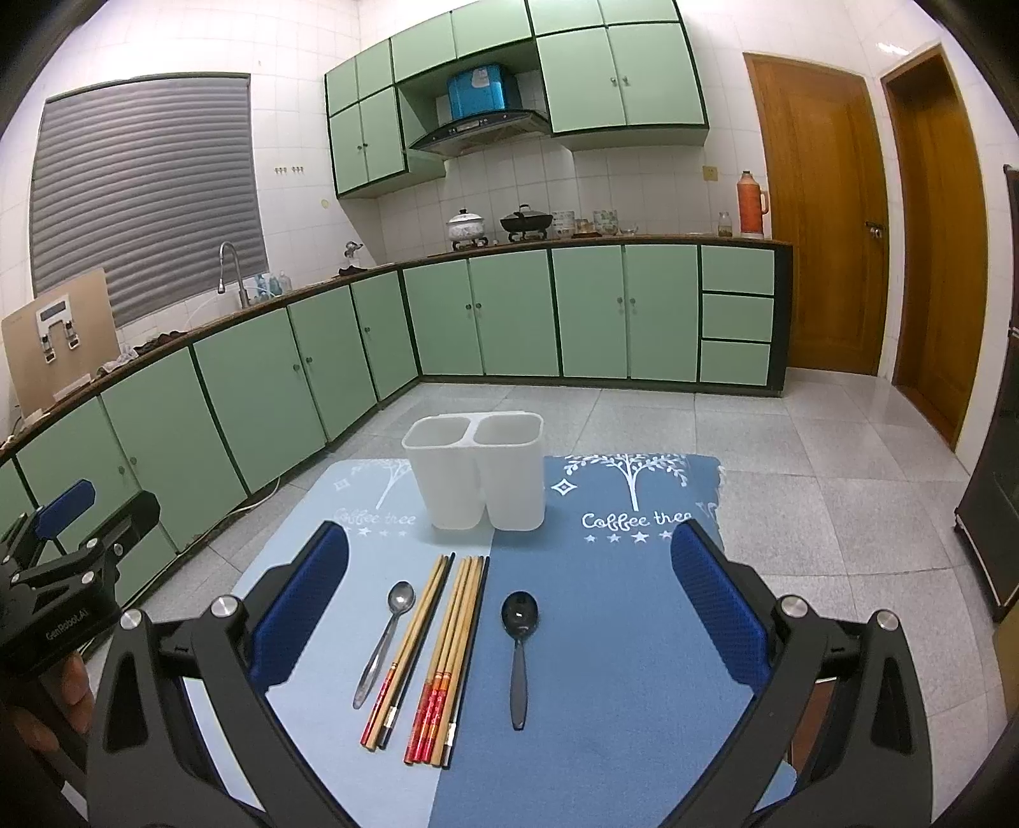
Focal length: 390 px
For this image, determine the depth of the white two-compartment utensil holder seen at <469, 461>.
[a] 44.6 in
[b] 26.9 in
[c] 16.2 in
[c] 16.2 in

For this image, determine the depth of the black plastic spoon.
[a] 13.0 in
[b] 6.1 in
[a] 13.0 in

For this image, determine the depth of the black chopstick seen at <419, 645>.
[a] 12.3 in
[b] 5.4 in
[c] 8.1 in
[a] 12.3 in

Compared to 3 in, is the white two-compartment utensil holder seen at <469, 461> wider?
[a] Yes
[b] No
[a] Yes

